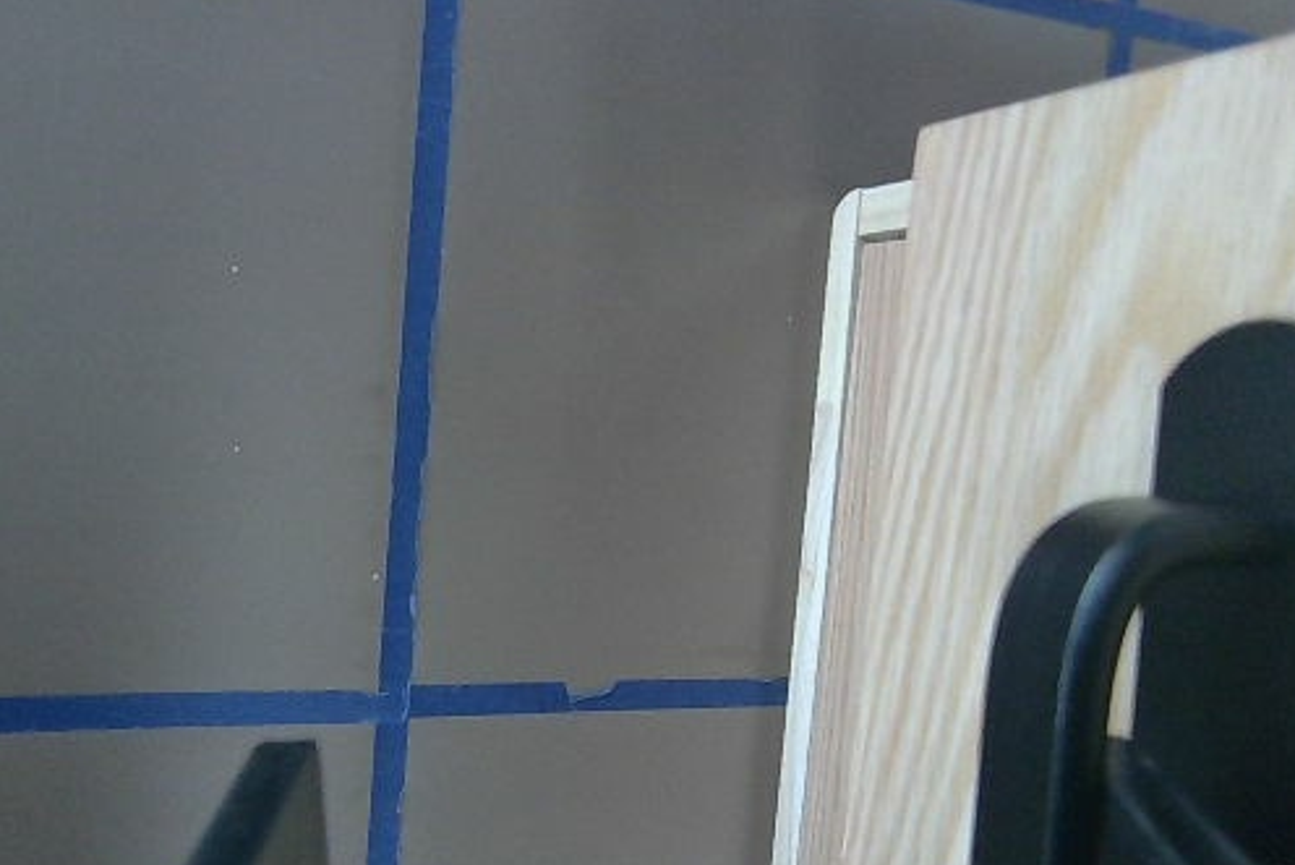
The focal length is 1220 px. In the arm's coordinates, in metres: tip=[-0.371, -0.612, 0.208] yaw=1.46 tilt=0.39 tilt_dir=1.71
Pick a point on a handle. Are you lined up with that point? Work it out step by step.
Handle: at (1050, 790)
Spot straight below the gripper: (386, 538)
Gap right in the picture ~ 0.028 m
Gap up in the picture ~ 0.006 m (measured in the arm's xy plane; from this camera angle, the point appears below the landing spot)
Picture right, in the arm's axes = (cos(yaw), sin(yaw)) = (cos(1.46), sin(1.46)) = (0.111, 0.994)
Picture up, in the arm's axes = (-sin(yaw), cos(yaw)) = (-0.994, 0.111)
Move = gap right * picture right + gap up * picture up = 0.028 * (0.111, 0.994) + 0.006 * (-0.994, 0.111) = (-0.003, 0.028) m
Goal = tip + move = (-0.371, -0.612) + (-0.003, 0.028) = (-0.374, -0.584) m
Distance to move = sqrt((-0.003)**2 + 0.028**2) = 0.028 m
Lined up (within 0.02 m)? 0.028 >= 0.02, so no
